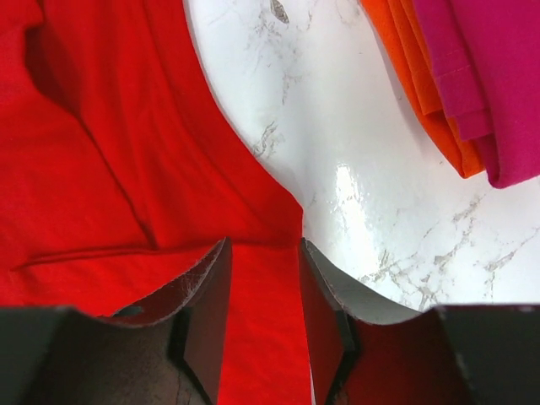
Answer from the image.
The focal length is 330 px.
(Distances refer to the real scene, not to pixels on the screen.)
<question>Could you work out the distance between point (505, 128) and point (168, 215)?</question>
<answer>15.4 centimeters.</answer>
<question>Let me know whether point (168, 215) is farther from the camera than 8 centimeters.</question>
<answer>Yes.</answer>
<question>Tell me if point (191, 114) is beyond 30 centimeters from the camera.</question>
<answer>No.</answer>
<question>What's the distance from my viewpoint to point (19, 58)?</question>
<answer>15.8 centimeters.</answer>
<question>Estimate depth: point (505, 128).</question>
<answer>11.0 centimeters.</answer>
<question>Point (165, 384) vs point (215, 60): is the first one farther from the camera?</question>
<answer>No.</answer>
